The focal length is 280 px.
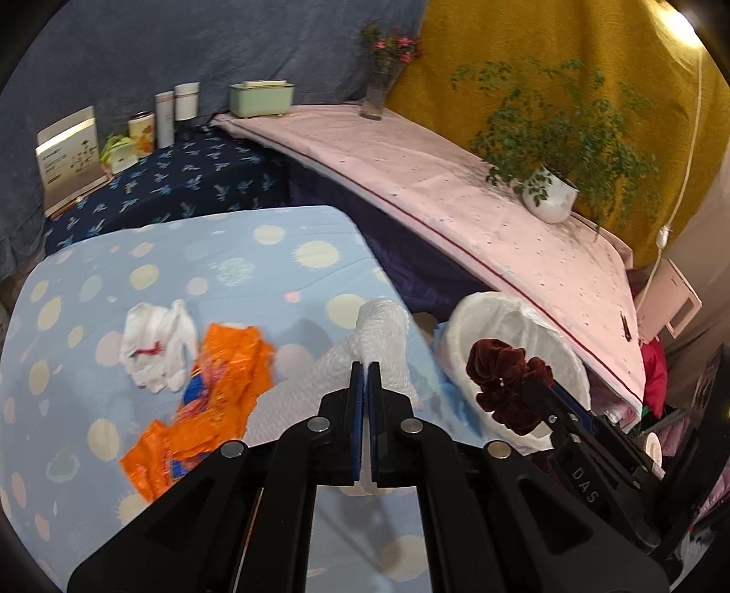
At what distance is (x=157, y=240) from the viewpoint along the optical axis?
34.5 cm

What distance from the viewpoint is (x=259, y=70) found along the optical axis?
0.702 metres

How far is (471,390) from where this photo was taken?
0.900ft

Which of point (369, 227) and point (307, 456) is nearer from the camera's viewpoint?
point (307, 456)

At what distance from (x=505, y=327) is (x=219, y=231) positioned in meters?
0.493

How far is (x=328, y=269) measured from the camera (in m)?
0.386

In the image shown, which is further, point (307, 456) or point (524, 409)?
point (524, 409)

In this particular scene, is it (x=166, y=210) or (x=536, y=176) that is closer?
(x=166, y=210)

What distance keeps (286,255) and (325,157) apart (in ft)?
0.990

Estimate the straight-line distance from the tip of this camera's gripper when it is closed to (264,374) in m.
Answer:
0.159

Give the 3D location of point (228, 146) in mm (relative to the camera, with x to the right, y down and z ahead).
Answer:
(-421, -462, 704)

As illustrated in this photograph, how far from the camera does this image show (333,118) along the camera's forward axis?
2.824 ft

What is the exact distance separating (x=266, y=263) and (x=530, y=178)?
0.711 metres

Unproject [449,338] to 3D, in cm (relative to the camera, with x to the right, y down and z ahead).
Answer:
(9.8, 5.0, 31.8)

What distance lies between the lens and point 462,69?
747 mm

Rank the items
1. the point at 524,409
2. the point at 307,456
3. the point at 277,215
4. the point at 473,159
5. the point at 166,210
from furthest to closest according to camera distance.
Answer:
1. the point at 473,159
2. the point at 166,210
3. the point at 277,215
4. the point at 524,409
5. the point at 307,456

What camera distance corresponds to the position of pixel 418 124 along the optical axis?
1.060 metres

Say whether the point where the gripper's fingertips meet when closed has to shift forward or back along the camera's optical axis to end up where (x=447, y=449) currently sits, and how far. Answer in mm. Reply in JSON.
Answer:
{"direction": "back", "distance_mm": 66}

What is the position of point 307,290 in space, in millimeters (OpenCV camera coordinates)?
(-73, -7, 353)

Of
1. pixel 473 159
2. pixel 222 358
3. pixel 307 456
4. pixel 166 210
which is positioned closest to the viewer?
pixel 307 456

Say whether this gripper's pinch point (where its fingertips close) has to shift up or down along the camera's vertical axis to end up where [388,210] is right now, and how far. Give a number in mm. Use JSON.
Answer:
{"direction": "up", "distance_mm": 195}

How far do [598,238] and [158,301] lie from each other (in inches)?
46.94

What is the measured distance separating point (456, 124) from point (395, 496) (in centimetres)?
119.1

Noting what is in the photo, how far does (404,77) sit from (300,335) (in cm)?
118.0

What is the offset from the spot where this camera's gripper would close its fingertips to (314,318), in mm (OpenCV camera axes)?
(-60, -9, 198)

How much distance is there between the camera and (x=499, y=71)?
1.905 feet

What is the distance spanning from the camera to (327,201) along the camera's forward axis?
2.598 feet
